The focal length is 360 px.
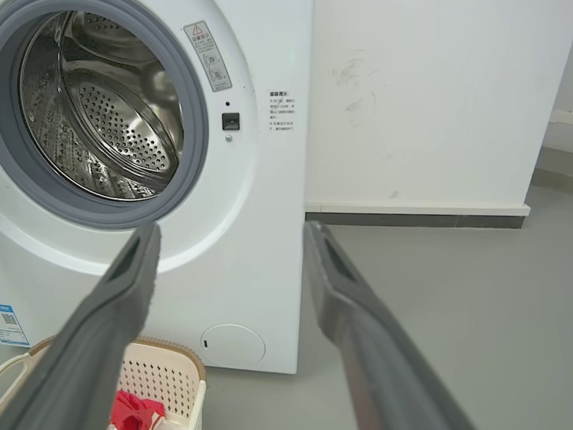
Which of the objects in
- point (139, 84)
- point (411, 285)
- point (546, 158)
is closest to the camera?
point (139, 84)

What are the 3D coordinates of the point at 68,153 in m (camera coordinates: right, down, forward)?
(-0.476, -0.135, 0.722)

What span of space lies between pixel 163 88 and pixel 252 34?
0.483 m

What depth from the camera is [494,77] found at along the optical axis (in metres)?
1.009

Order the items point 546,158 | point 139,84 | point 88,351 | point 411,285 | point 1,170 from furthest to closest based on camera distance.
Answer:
1. point 546,158
2. point 411,285
3. point 139,84
4. point 1,170
5. point 88,351

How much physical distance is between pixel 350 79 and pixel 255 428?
85.7 centimetres

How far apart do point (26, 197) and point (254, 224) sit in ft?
1.219

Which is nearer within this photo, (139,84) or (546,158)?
(139,84)

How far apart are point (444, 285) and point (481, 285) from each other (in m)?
0.089

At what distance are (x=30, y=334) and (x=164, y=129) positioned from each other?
1.757 feet

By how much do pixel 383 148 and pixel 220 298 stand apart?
0.716 meters

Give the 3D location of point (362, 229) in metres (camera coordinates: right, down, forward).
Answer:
(0.229, 0.045, 1.181)

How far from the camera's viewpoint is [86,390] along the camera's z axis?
5.9 cm

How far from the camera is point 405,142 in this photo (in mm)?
1084

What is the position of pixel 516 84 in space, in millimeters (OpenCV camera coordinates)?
(586, -336, 1018)

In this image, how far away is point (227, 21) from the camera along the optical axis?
1.290 feet

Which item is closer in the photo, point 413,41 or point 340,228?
point 413,41

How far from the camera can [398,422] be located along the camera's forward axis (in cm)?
6.6

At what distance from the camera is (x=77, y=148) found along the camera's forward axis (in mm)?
747

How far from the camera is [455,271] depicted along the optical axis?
39.55 inches

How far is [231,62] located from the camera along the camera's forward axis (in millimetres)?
425

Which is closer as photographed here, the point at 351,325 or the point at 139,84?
the point at 351,325

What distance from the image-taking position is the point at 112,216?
529 millimetres
